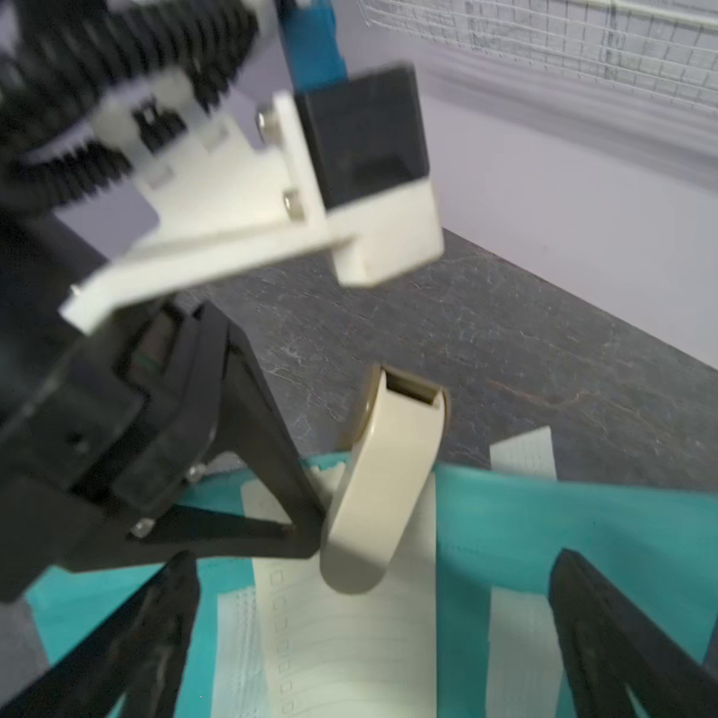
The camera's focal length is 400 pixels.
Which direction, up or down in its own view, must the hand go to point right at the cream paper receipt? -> Down
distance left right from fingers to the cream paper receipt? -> Left by 0.3 inches
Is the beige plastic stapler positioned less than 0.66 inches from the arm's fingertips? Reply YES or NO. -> NO
